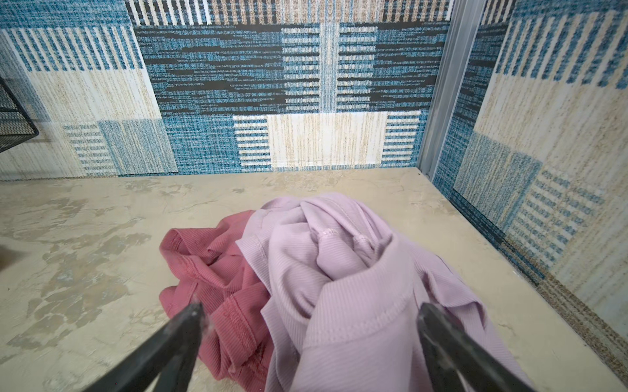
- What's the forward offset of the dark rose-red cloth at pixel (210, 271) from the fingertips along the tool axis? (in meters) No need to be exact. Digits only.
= 0.09
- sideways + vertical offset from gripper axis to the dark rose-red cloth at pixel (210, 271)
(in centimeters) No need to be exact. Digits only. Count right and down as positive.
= (-9, 6)
